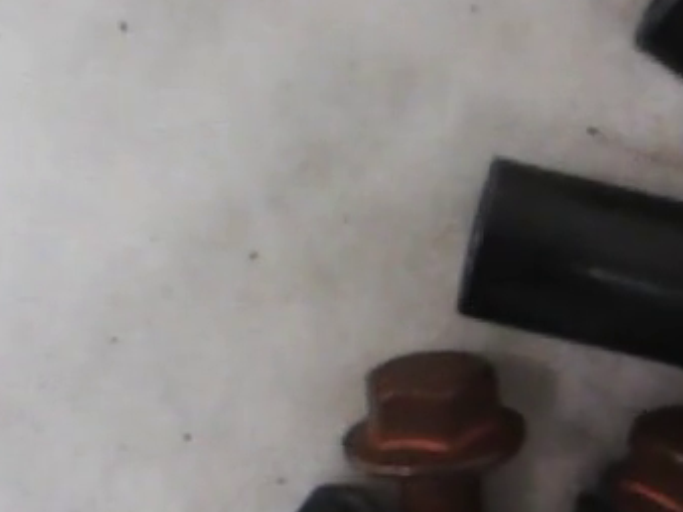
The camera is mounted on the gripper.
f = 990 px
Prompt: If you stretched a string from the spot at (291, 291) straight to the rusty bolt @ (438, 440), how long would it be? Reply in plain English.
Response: Best guess: 28 mm.

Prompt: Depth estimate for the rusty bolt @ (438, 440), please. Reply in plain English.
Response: Maybe 98 mm.

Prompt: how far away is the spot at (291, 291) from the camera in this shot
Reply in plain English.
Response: Roughly 117 mm.

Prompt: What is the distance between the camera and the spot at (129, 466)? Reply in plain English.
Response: About 122 mm.

